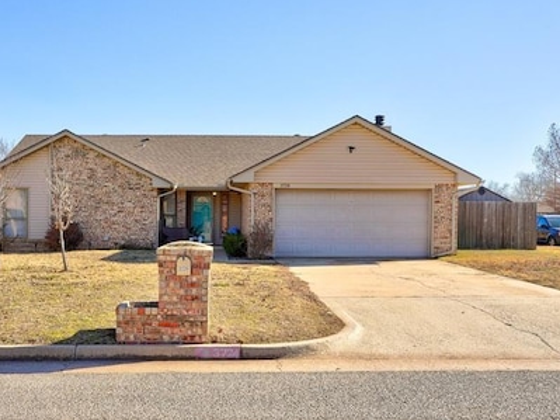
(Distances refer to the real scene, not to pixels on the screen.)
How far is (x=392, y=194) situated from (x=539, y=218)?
1284 cm

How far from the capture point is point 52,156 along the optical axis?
720 inches

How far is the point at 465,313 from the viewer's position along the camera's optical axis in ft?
28.1

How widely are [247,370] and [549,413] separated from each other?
2.77 meters

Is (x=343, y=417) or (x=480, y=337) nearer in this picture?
(x=343, y=417)

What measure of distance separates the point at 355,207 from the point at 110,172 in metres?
9.06

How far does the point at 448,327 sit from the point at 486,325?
64 cm

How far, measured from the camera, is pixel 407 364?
594 cm

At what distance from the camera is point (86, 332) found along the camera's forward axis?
627cm

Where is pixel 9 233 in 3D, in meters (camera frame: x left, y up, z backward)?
(10.25, -0.88, -18.14)

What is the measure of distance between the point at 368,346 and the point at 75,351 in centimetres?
362

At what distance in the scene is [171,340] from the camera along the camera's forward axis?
601 centimetres

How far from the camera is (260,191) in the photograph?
17.3 meters

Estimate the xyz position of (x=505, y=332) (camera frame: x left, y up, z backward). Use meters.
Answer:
(-3.11, -1.72, -7.49)

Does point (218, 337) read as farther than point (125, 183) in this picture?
No

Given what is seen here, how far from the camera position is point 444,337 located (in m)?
7.09

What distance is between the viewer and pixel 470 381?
5.35 metres

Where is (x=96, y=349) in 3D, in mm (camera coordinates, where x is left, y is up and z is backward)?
(2157, -1633, -5682)

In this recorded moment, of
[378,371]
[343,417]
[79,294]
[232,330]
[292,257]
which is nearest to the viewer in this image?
[343,417]

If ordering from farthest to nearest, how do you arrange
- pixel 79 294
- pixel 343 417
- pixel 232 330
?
pixel 79 294, pixel 232 330, pixel 343 417

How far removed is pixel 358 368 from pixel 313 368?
498 millimetres

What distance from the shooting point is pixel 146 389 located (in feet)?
15.3

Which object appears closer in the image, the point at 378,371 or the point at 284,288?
the point at 378,371
